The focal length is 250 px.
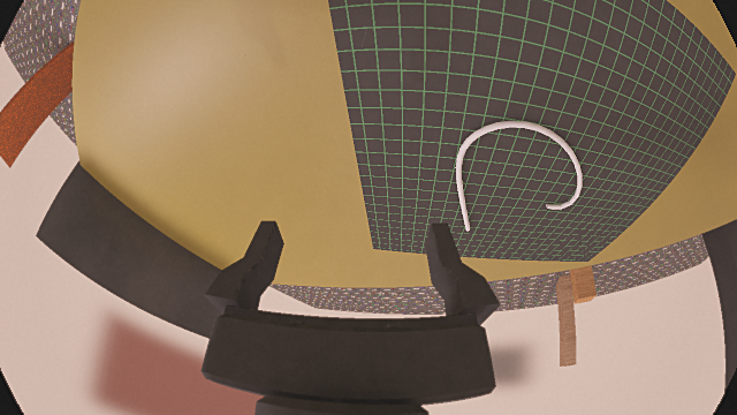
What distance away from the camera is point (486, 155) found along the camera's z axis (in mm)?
181

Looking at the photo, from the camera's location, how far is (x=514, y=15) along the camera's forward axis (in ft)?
0.303

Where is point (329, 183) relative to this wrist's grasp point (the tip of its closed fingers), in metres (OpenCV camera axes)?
(-0.031, -0.038, 0.122)

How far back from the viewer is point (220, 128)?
20.4 cm

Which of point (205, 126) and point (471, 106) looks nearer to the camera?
point (471, 106)

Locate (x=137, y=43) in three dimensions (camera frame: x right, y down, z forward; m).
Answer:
(-0.208, -0.148, 0.119)

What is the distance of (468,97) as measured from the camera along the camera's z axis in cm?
14.5

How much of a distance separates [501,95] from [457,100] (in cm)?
3.1

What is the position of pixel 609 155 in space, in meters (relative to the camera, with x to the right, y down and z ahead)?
(0.209, -0.045, 0.141)

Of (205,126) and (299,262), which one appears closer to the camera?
(205,126)

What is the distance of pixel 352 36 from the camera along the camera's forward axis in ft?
0.410

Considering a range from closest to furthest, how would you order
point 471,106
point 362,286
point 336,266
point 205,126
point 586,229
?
point 471,106, point 205,126, point 586,229, point 336,266, point 362,286

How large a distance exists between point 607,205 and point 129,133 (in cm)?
60.5

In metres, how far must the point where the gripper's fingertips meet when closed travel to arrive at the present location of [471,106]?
0.116

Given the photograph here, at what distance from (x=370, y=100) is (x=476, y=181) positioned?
11.6 centimetres

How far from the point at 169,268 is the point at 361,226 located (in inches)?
25.73

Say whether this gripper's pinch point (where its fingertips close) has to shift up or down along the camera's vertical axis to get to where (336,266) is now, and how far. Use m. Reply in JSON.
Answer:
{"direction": "down", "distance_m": 0.094}

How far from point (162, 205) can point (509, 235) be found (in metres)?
0.608

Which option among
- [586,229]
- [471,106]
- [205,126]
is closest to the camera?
[471,106]

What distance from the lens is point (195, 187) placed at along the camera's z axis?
0.304 m

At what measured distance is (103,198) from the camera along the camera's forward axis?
40.3cm

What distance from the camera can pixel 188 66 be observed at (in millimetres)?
146

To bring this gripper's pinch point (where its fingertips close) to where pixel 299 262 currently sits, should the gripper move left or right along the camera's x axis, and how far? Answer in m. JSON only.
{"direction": "left", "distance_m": 0.125}

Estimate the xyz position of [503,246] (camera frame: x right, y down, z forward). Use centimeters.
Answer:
(17.6, 5.0, 29.0)

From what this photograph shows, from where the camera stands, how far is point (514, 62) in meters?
0.116

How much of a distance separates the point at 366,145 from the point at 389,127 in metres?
0.028
